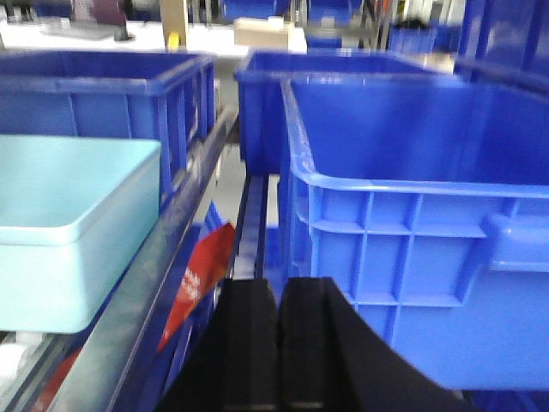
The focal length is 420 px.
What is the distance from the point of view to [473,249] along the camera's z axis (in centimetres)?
25.9

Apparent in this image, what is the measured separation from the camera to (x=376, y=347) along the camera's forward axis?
0.082 metres

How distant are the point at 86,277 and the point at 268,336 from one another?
0.289 metres

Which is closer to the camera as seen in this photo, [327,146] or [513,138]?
[513,138]

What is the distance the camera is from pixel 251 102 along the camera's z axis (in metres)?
0.672

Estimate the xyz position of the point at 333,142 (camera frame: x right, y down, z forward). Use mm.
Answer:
(87, -74, 609)

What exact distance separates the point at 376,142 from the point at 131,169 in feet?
1.123

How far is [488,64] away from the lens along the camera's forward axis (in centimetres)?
61.3

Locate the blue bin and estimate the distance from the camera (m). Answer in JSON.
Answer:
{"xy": [343, 249], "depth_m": 0.262}

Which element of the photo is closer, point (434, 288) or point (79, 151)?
point (434, 288)

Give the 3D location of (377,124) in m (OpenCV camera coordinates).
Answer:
(0.145, -0.096, 0.595)

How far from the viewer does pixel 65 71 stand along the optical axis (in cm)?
84.3

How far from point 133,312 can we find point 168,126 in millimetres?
272

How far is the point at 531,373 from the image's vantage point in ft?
1.012

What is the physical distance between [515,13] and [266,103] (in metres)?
0.364

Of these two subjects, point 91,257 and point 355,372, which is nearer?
point 355,372

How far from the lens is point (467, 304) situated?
279 mm

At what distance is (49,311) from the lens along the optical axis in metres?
0.332
